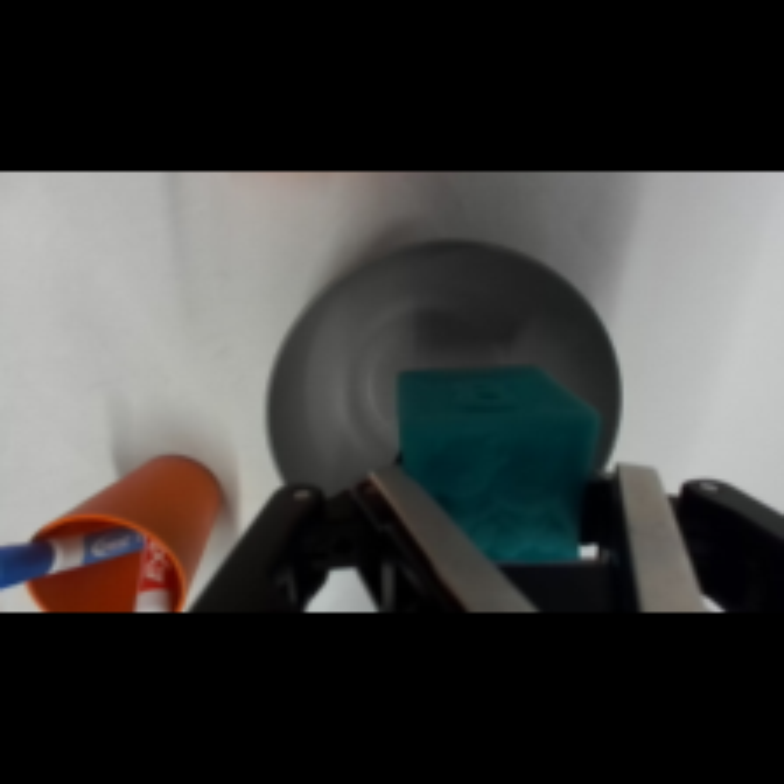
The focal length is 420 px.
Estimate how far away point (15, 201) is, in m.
0.228
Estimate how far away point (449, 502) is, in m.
0.119
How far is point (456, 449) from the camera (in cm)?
11.4
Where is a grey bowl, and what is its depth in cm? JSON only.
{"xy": [334, 421], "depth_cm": 25.0}
